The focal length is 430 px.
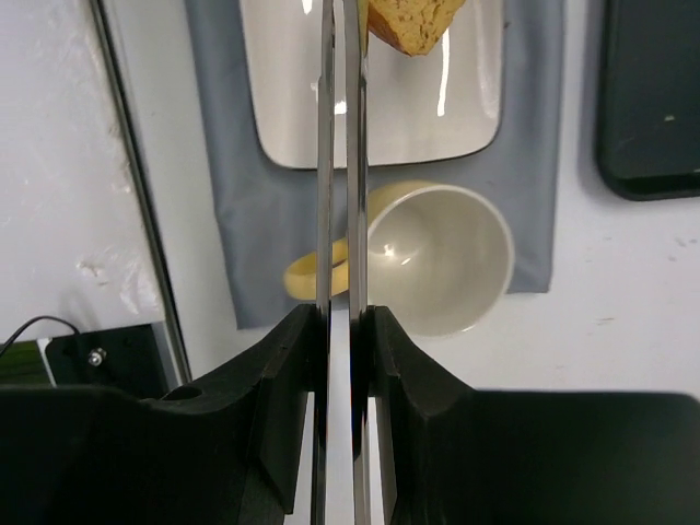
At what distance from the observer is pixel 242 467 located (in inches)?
2.55

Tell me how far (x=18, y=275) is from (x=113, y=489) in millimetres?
317

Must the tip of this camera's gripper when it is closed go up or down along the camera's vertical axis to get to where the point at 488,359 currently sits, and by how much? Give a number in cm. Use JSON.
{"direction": "down", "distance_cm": 6.3}

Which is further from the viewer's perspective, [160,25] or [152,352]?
[152,352]

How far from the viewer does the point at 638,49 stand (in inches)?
11.83

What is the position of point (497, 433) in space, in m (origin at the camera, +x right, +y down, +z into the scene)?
(0.010, 0.013, 0.032)

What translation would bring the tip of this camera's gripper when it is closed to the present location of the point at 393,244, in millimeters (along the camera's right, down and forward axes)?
(29, -29, 149)

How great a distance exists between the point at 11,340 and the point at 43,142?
120mm

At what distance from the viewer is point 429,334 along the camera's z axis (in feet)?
0.730

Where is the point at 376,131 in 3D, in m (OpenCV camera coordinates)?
(0.011, -0.081, 0.272)

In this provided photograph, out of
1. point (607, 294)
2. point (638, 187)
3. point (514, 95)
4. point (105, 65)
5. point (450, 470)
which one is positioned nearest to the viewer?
point (450, 470)

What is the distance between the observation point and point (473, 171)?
30.3 centimetres

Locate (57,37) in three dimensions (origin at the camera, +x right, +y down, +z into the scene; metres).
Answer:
(-0.177, -0.130, 0.249)

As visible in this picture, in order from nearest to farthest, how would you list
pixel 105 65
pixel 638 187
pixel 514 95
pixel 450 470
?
pixel 450 470 → pixel 105 65 → pixel 514 95 → pixel 638 187

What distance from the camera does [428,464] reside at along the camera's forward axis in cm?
4.9

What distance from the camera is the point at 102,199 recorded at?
275 mm

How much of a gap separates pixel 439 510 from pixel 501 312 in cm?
31.4

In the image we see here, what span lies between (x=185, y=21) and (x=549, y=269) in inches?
11.74

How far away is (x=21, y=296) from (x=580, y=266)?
0.408 metres

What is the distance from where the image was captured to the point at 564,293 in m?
0.345

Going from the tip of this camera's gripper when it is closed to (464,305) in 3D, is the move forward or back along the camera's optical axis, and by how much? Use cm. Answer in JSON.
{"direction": "forward", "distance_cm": 8.6}

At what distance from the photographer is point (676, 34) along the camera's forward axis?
0.301m

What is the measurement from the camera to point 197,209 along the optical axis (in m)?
0.291

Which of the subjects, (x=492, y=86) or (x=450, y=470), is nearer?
(x=450, y=470)

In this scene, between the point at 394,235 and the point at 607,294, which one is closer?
the point at 394,235

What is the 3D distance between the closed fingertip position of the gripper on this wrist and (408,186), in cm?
10.3

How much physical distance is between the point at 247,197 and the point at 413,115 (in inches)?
4.78
